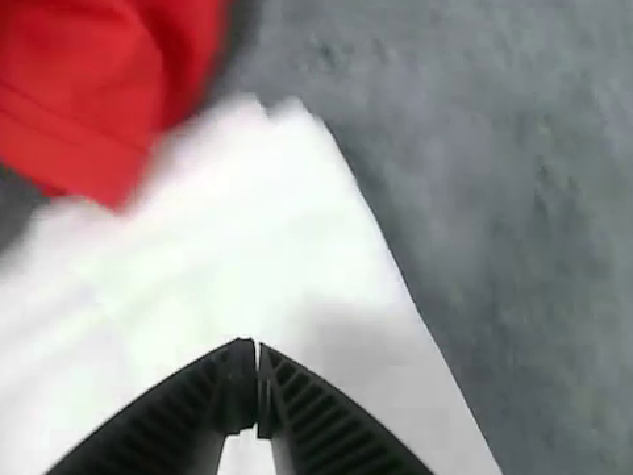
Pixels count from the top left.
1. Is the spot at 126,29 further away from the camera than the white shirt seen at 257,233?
No.
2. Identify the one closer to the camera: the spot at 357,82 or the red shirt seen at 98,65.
red shirt seen at 98,65
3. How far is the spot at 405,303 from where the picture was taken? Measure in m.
0.195
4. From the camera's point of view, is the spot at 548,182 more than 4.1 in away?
Yes.
